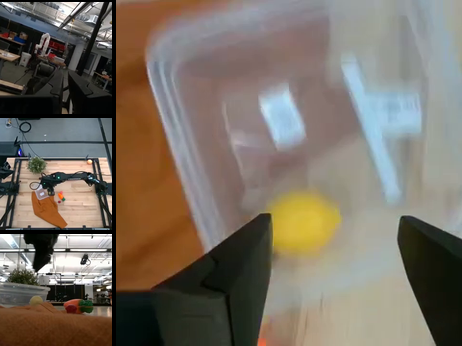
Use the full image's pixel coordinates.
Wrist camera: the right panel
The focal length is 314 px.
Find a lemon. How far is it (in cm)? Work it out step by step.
Position in the image: (301, 223)
Edges: (300, 191), (311, 256)
Span in the image = √((311 − 300)² + (256 − 191)²) = 66 px
Actual span ≈ 4.4 cm
Distance = focal length × actual span ÷ span in the image = 314 × 4.4 ÷ 66 = 20.9 cm
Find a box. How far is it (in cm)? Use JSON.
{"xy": [319, 143], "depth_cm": 24.6}
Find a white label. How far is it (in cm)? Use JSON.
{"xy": [386, 106], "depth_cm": 25.0}
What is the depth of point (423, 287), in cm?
9.2
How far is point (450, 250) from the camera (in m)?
0.08
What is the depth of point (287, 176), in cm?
24.3
